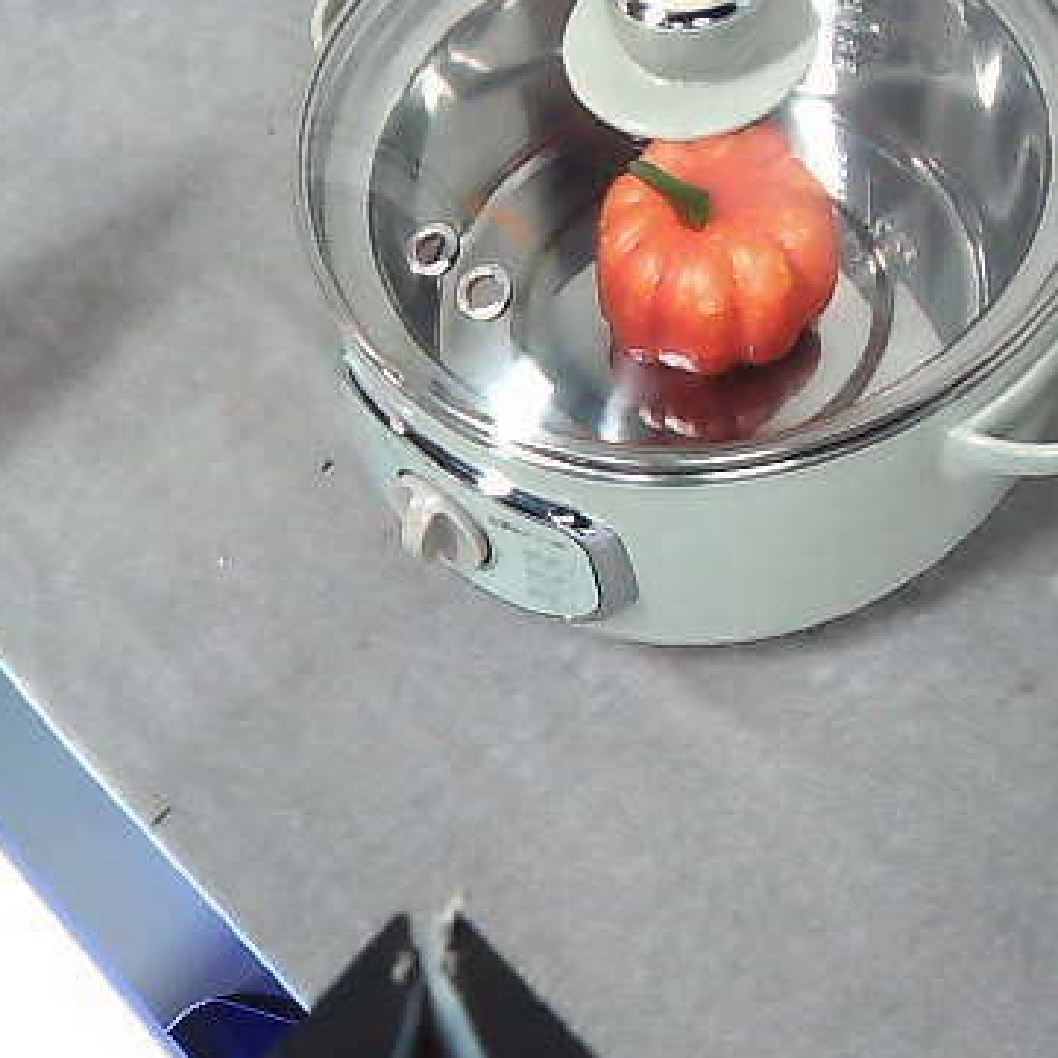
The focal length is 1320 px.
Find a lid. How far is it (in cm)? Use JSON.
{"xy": [953, 118], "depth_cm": 43.9}
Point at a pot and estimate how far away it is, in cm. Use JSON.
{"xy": [616, 499], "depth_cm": 37.4}
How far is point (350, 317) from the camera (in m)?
0.408
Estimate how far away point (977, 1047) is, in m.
0.419
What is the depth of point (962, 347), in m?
0.362
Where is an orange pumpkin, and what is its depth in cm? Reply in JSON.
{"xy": [719, 250], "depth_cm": 41.6}
